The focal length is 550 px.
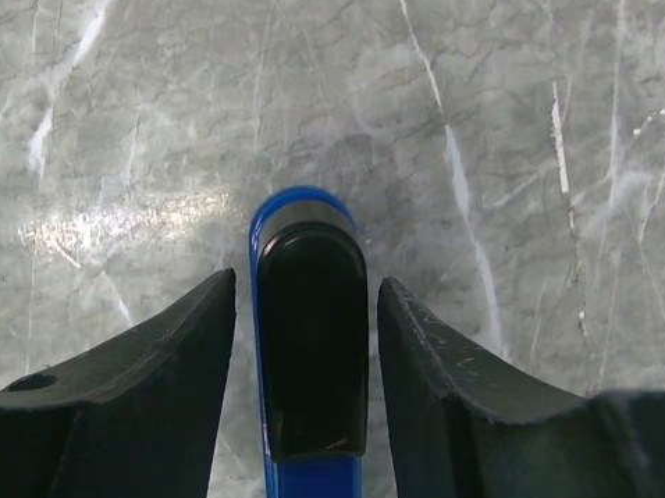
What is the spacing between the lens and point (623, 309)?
0.675 feet

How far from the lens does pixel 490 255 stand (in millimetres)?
198

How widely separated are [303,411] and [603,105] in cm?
15.4

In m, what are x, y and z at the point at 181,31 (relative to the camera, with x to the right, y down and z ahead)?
(-0.051, -0.074, 0.180)

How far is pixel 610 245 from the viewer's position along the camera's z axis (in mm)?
203

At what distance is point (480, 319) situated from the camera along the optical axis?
0.200 meters

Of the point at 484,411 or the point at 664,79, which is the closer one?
the point at 484,411

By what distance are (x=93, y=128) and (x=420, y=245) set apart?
0.392 feet

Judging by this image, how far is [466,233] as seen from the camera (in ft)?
0.645

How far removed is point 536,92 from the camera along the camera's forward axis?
7.66 inches

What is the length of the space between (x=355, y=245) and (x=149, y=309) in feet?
0.296

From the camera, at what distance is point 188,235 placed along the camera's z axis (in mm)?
187

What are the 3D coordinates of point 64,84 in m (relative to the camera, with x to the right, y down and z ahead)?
(-0.089, -0.055, 0.177)

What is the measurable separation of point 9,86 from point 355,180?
4.72 inches

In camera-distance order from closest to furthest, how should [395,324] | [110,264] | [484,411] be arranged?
[484,411] → [395,324] → [110,264]

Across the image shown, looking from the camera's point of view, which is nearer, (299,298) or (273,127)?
(299,298)

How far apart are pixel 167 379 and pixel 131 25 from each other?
5.37 inches

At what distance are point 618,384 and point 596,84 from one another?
11.3 cm

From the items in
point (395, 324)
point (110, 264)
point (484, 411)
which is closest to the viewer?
point (484, 411)

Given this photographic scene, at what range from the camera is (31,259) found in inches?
7.15

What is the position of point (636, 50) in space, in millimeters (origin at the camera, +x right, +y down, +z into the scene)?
(112, -73, 197)

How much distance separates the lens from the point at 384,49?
0.615 ft

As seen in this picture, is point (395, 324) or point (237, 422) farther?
point (237, 422)
